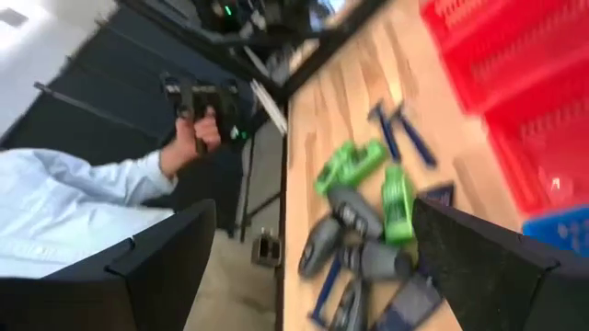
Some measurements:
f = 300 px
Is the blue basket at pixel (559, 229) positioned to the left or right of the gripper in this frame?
right

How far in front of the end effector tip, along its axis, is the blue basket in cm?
8.4 cm

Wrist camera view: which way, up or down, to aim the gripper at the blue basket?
down

